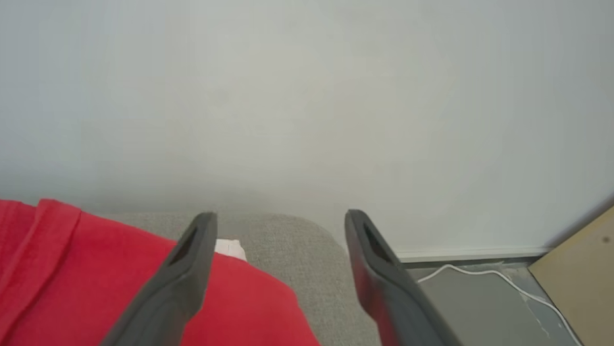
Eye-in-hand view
Prompt: What distance separates the point at (135, 16) from the camera in cm? Reply in plain English.
Response: The picture puts the point at (135, 16) at a depth of 28.4 cm.

Prompt: Range to the point at (56, 78) in cm? Reply in plain English.
Response: The point at (56, 78) has a depth from the camera of 29.9 cm.

Prompt: Need to know the nearer one: the point at (273, 112) or the point at (278, 9). Reply in plain English.
Response: Depth-wise, of the point at (273, 112) and the point at (278, 9), the nearer is the point at (278, 9).

Prompt: Which one is deeper in the image, the point at (220, 8) or the point at (149, 140)? Reply in plain English.
Response: Comparing the point at (149, 140) with the point at (220, 8), the object at greater depth is the point at (149, 140).

Prompt: How far is the point at (278, 9) away from the point at (273, 112) in cm? Reply in plain English.
Response: From the point at (278, 9) to the point at (273, 112) it is 12.6 cm.

